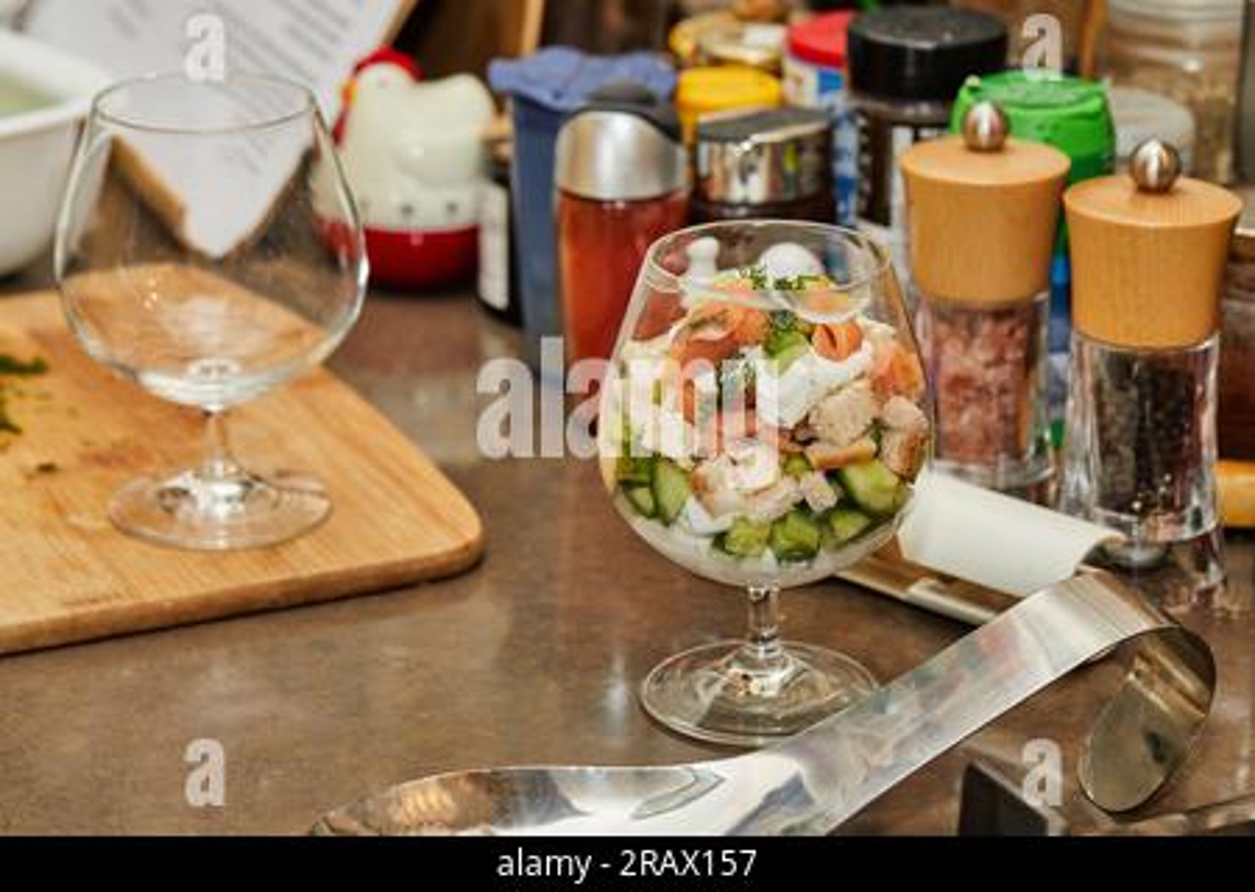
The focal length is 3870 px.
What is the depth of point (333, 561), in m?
1.283
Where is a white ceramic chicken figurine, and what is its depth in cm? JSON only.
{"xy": [416, 168], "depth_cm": 153.9}
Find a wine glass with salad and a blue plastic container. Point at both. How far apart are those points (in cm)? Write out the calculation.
Wine glass with salad: pixel (762, 450), depth ≈ 113.1 cm
Blue plastic container: pixel (536, 157), depth ≈ 147.3 cm
Gap in the image plane ≈ 13.3 cm
Depth gap = 147.3 − 113.1 = 34.2 cm
Straight-line distance = √(gap in the image plane² + depth gap²) = √(13.3² + 34.2²) = 36.7 cm
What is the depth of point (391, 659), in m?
1.240
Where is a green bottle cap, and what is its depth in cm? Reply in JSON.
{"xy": [1050, 115], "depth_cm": 131.6}
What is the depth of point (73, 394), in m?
1.428
